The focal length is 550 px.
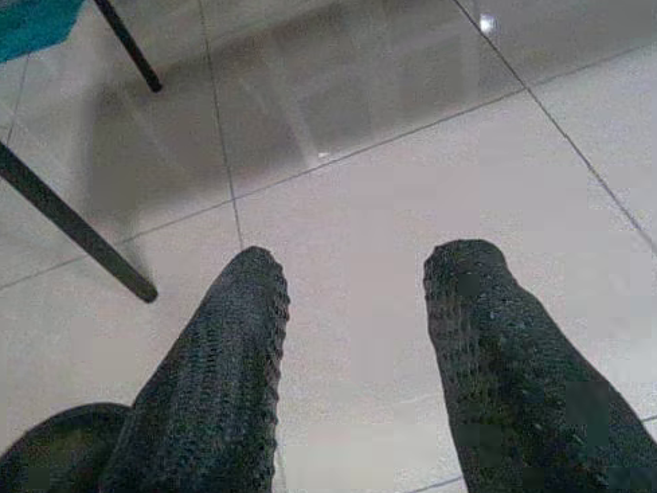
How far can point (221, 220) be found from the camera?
92.6 centimetres

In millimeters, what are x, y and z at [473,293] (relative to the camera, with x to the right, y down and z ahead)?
(20, 7, 77)

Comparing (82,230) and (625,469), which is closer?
(625,469)

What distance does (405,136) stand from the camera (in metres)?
0.927

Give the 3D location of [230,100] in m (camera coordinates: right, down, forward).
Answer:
(-0.202, -0.300, 1.094)

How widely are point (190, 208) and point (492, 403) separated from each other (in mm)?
933

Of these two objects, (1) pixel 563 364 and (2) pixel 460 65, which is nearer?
(1) pixel 563 364

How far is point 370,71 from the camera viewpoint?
103.3 centimetres

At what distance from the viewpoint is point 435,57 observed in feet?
3.317

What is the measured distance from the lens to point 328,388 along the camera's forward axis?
2.367 feet

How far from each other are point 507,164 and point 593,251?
0.626ft

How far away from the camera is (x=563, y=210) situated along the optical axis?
78.4 centimetres

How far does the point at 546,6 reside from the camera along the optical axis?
1.011m

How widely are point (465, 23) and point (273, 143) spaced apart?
0.442 metres

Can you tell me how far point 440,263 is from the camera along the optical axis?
9.4cm

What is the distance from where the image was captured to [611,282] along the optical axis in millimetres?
710

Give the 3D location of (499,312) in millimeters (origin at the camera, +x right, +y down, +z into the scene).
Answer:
(22, 9, 72)

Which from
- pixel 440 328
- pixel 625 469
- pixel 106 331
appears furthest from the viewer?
pixel 106 331

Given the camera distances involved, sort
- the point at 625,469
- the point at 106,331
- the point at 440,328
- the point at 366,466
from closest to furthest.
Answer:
the point at 625,469 < the point at 440,328 < the point at 366,466 < the point at 106,331

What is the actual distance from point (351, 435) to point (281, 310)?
2.091 feet

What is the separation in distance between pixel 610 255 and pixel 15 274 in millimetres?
989

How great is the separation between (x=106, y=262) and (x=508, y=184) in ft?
2.001

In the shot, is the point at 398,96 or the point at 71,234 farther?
the point at 398,96
